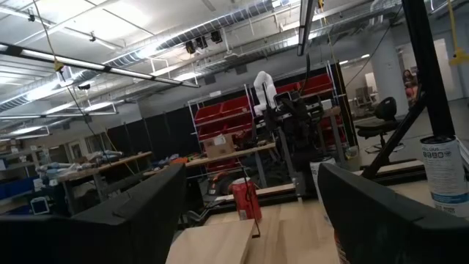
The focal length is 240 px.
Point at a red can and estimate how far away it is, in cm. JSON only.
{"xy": [245, 194], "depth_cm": 65.2}
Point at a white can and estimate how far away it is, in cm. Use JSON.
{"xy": [440, 147], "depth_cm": 44.0}
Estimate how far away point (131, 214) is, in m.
0.060
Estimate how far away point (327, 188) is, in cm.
9.9
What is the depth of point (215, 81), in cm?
479.7
